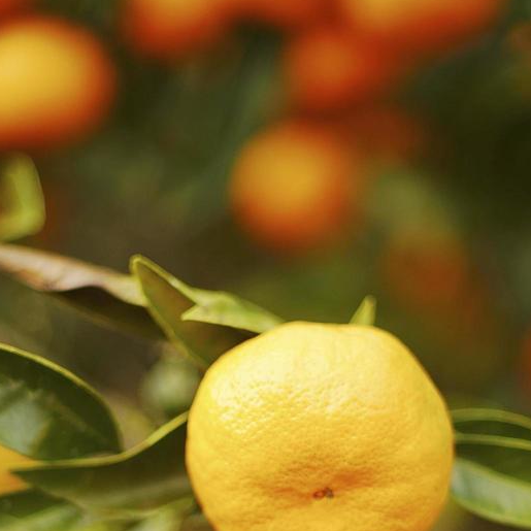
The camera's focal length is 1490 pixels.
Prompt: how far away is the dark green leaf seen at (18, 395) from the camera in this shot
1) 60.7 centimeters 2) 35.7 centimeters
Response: 2

